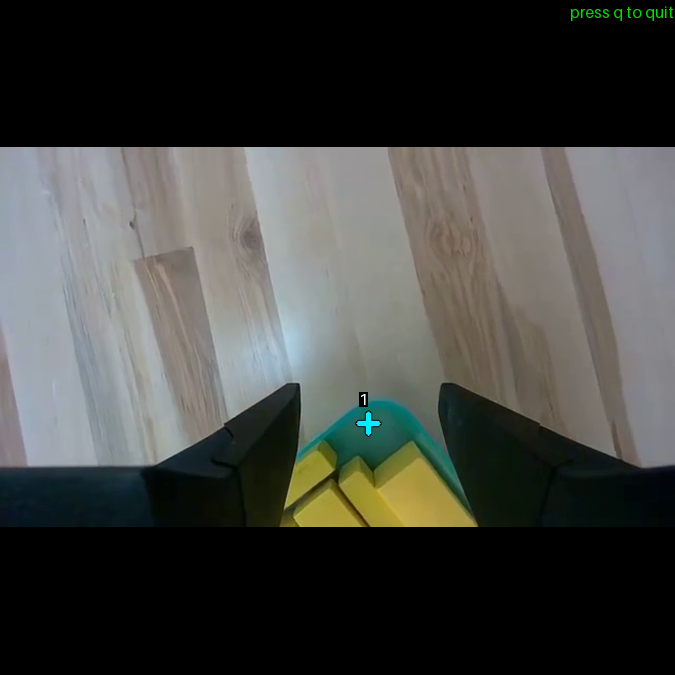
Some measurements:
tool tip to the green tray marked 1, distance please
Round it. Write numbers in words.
ten centimetres
